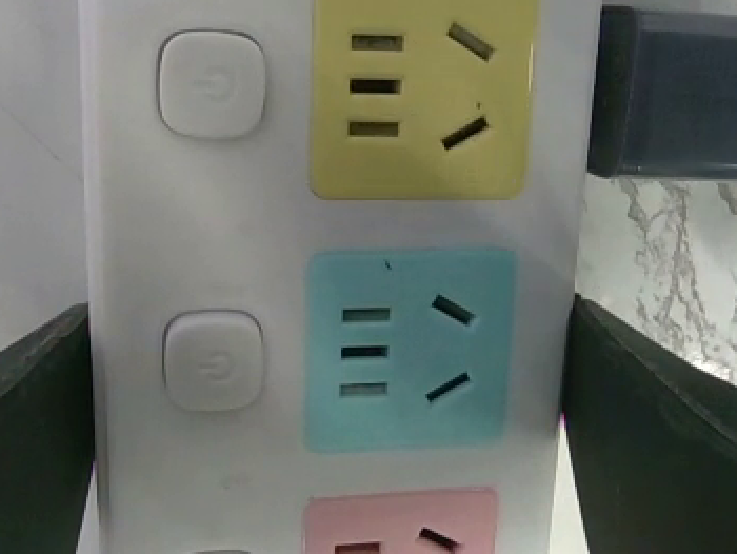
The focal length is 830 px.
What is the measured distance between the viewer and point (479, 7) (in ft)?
0.39

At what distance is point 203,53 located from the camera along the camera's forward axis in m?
0.11

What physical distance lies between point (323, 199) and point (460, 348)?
33 mm

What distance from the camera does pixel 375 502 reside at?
0.454 feet

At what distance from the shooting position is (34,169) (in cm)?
14.2

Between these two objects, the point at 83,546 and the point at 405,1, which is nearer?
the point at 405,1

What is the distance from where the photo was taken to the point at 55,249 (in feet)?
0.48

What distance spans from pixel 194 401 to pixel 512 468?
54 millimetres

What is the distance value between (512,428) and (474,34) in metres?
0.06

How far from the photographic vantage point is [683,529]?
0.10 meters

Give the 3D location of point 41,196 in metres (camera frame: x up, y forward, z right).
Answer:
(0.014, 0.144, -0.058)

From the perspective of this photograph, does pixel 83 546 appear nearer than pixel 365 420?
No

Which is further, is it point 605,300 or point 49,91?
point 605,300

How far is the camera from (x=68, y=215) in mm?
146

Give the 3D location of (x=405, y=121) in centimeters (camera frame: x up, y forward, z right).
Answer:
(2.3, 12.2, 0.5)

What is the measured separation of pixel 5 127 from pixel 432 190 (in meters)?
0.07

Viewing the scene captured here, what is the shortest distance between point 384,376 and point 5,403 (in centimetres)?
5.7

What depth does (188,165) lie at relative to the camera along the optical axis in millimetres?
118

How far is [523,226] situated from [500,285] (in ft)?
0.03

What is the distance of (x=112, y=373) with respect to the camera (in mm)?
124

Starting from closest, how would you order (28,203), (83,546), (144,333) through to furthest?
1. (144,333)
2. (28,203)
3. (83,546)

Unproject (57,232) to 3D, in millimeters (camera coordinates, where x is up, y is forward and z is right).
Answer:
(8, 146, -56)

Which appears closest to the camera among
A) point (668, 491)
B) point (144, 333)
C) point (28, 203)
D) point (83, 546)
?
point (668, 491)
